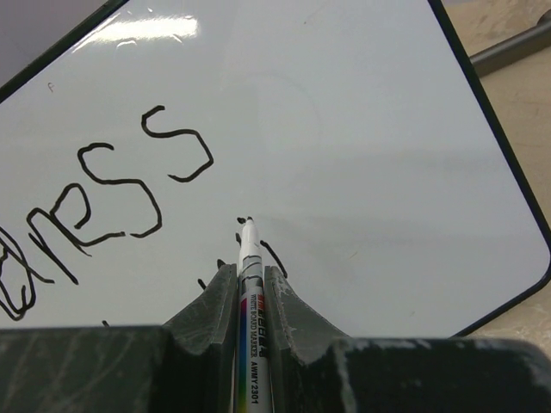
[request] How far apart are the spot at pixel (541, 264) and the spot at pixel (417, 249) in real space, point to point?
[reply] About 9.4 centimetres apart.
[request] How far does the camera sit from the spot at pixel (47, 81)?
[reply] It's roughly 19.6 centimetres from the lens.
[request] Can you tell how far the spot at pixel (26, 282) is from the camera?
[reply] The spot at pixel (26, 282) sits about 22.2 centimetres away.
